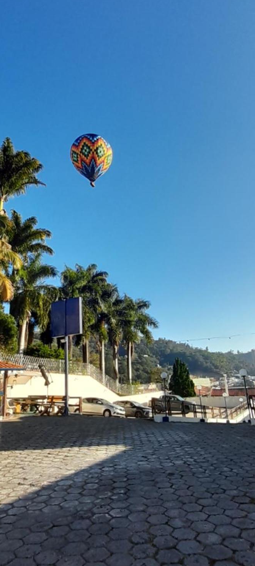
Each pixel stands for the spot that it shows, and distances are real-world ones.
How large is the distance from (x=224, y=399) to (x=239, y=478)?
125 ft

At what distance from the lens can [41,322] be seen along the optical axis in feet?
92.1

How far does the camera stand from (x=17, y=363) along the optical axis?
18625mm

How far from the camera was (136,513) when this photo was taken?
359 centimetres

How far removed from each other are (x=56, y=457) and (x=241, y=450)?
4045 millimetres

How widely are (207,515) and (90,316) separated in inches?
1134

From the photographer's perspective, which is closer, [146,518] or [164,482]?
[146,518]

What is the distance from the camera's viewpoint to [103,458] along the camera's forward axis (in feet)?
20.6

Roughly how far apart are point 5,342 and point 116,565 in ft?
53.4

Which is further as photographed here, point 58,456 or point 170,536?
point 58,456

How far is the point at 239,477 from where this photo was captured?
4767 millimetres

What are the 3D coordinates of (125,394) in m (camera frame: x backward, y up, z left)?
(-32.35, -11.83, 0.26)

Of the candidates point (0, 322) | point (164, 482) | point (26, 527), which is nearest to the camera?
point (26, 527)

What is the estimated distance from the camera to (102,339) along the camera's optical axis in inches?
1388

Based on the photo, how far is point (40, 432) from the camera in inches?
388

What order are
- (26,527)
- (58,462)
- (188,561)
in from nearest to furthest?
(188,561)
(26,527)
(58,462)

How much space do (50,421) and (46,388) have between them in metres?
8.02

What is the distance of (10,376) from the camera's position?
16.9 meters

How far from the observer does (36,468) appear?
564 cm

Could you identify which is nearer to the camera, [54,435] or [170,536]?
[170,536]

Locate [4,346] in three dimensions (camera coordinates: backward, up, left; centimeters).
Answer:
(-1751, -367, 706)

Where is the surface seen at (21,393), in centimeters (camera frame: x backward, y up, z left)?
(-1868, -686, 655)

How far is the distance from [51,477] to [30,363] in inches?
606
